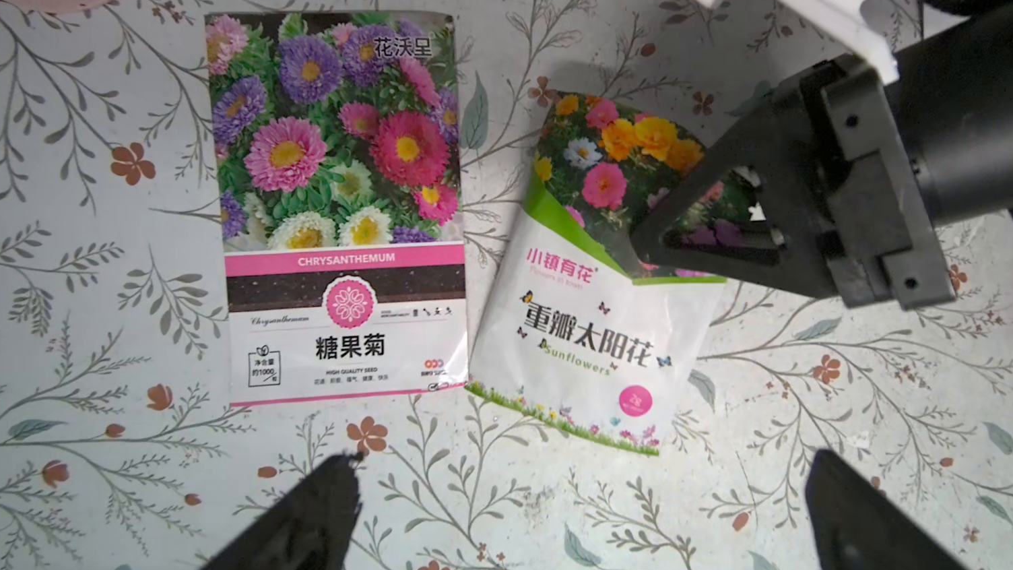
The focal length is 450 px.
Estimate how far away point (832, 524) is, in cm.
8.3
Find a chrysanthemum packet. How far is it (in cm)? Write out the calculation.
Pixel: (332, 90)
Endpoints: (218, 211), (457, 194)
Apparent size = sqrt((457 - 218)^2 + (211 - 194)^2) = 240 px
True size ≈ 11.4 cm
Depth = focal length * true size / apparent size = 450 * 11.4 / 240 = 21.4 cm
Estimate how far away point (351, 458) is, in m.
0.229
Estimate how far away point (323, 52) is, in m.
0.216
